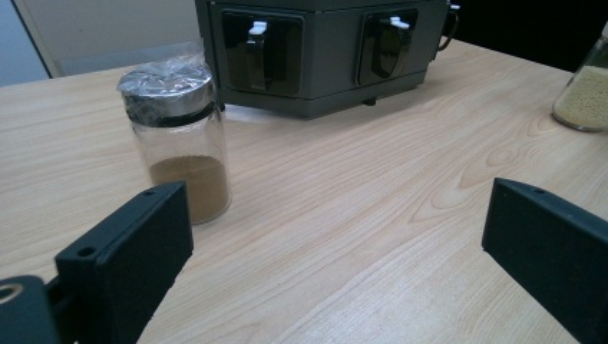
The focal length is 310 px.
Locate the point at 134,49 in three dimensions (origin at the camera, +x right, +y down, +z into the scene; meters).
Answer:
(-0.860, -0.623, 1.563)

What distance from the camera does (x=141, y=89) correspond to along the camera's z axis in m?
0.21

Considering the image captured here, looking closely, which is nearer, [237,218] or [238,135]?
[237,218]

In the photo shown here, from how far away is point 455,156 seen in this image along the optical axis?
37.6cm

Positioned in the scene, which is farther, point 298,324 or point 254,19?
point 254,19

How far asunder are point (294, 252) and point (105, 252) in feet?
0.66

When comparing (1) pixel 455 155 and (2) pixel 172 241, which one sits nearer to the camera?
(2) pixel 172 241

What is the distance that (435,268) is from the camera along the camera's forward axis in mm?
243

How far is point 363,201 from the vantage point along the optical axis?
0.998ft

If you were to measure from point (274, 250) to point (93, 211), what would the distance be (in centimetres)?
17.2

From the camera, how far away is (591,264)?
68 mm

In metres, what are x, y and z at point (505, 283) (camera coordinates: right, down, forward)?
(0.152, 0.084, 0.234)

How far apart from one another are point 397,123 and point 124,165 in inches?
13.77

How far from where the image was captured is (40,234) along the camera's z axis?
257mm

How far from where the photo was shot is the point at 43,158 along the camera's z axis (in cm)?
34.5

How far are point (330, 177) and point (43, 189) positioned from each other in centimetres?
28.5

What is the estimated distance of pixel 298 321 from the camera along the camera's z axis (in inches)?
8.08
